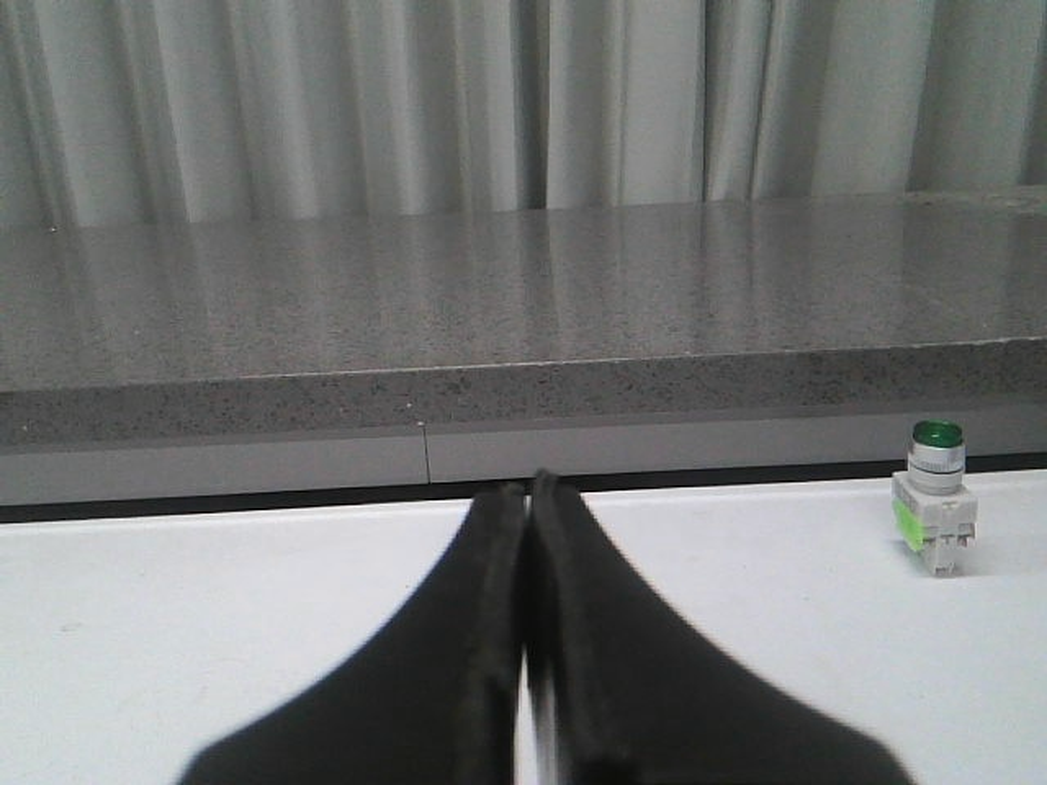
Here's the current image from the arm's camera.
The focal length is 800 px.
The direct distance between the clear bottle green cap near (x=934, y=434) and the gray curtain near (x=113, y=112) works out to 1075 mm.
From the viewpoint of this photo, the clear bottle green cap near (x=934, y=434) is 426 mm away.
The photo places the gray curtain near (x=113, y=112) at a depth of 1084 mm.
